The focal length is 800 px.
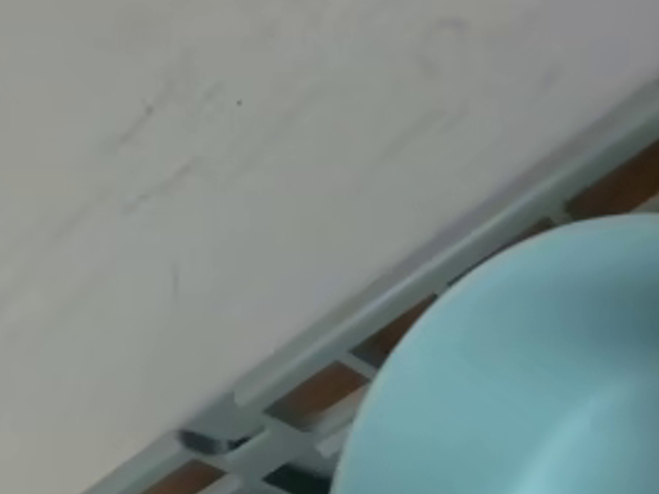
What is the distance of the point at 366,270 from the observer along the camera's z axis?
370mm

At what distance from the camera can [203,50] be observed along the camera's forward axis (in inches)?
11.22

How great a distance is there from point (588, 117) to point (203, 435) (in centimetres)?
19.7

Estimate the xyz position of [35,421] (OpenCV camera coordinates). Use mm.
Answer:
(-154, 91, 402)

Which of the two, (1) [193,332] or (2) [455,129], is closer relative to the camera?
(2) [455,129]

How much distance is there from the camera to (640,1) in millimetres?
304

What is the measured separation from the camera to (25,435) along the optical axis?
1.339 ft

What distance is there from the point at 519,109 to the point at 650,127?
116 millimetres

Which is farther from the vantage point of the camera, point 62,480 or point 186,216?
point 62,480

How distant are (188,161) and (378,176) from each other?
0.08 m

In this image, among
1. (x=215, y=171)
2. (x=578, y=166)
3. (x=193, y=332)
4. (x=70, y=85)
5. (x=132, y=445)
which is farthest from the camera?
(x=132, y=445)

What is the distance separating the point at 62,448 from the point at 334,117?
0.792 feet

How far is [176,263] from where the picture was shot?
0.35 m

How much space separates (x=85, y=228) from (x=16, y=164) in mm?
40

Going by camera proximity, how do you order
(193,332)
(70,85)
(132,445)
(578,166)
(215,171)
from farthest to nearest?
(132,445)
(193,332)
(215,171)
(70,85)
(578,166)

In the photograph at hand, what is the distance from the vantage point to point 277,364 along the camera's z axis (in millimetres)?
262

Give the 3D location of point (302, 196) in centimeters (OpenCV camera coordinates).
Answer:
(-1.2, -2.0, 33.5)

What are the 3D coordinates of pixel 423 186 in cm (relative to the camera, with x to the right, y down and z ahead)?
(3.8, -2.5, 34.3)

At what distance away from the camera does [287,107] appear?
12.06 inches

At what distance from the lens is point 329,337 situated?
25.3cm

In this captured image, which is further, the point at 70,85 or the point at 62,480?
the point at 62,480

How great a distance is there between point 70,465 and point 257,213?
20.3 centimetres

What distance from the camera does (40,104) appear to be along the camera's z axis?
28.6 centimetres
